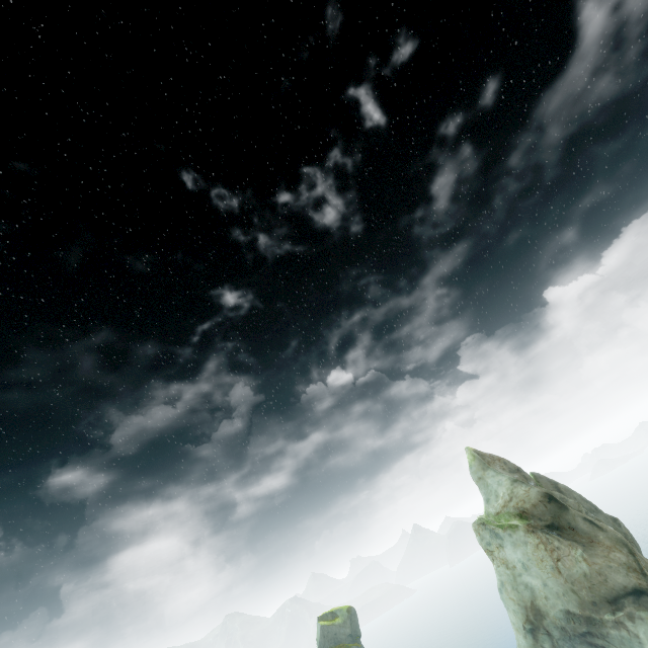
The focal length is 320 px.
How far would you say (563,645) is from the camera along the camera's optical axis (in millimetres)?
27172

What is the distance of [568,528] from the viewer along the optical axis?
3105cm

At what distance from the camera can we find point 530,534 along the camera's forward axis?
3125 cm

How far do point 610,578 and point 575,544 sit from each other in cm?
287

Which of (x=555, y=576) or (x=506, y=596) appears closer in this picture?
(x=555, y=576)

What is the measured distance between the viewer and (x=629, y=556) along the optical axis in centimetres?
2798

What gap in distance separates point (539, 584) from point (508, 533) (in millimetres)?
4210

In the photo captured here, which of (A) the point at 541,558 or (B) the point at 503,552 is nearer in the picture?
(A) the point at 541,558

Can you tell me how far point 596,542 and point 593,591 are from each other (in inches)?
161

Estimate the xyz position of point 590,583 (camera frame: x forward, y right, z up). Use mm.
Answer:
(27312, 22490, -21893)

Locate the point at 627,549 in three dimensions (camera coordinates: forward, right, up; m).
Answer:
(28.36, 26.54, -19.72)

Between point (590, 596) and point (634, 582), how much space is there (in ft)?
11.8

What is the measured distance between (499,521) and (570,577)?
6472 millimetres

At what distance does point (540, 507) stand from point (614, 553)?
5757mm

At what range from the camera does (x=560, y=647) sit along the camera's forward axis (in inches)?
1073

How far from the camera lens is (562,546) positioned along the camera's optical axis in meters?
29.6

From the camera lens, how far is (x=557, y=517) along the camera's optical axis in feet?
104

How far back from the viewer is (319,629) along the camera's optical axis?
52.8 metres

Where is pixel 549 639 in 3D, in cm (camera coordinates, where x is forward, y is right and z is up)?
(2788, 1938, -2713)

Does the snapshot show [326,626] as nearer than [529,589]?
No

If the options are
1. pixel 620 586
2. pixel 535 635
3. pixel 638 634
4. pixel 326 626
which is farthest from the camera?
pixel 326 626

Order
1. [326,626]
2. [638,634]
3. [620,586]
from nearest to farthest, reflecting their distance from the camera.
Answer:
[638,634] < [620,586] < [326,626]

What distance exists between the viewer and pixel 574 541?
97.7 feet
